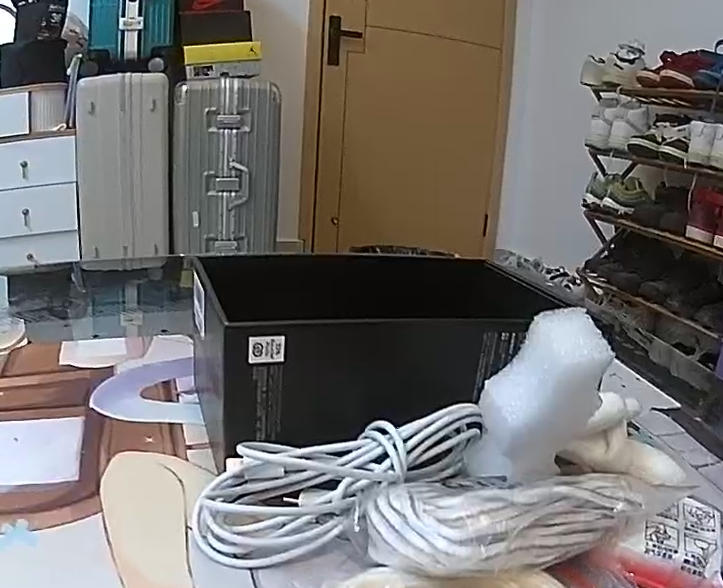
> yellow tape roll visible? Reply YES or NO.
NO
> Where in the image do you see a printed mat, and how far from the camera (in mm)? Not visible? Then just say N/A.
column 62, row 587, 162 mm
